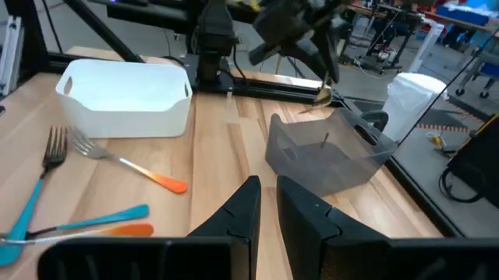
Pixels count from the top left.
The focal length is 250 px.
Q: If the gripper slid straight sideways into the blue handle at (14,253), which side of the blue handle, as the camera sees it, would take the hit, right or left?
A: Right.
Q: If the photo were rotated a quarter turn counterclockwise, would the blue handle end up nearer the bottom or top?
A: Bottom.
